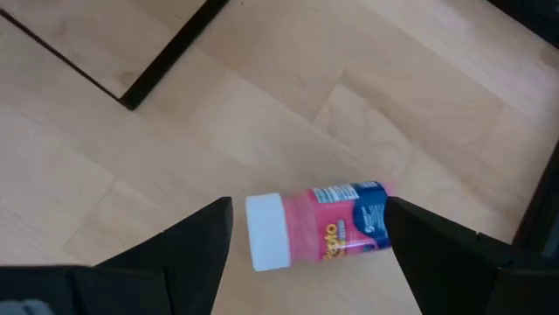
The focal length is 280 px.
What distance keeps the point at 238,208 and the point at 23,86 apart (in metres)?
0.145

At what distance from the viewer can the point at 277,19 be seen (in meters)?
0.187

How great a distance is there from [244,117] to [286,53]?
0.051m

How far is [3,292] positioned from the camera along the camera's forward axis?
0.116ft

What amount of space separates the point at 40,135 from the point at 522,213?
0.303 metres

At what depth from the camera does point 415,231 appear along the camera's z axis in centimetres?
8.5

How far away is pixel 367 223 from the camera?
13.9cm

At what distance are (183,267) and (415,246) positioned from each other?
0.218ft

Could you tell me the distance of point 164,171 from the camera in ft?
0.540

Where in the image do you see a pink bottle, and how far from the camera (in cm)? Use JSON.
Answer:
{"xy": [319, 225], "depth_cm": 13.7}

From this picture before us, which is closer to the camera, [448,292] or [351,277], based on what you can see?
[448,292]

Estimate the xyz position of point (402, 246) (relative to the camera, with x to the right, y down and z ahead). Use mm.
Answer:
(40, 29, 93)

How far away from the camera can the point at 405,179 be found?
0.180 m

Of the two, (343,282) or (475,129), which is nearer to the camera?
(343,282)

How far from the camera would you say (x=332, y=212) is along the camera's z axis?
139 millimetres

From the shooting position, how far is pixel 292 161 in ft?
0.570

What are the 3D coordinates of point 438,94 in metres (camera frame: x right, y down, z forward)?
(0.107, -0.043, 0.191)

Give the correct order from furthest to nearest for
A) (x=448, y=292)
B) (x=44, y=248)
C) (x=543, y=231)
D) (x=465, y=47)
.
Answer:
1. (x=465, y=47)
2. (x=543, y=231)
3. (x=44, y=248)
4. (x=448, y=292)
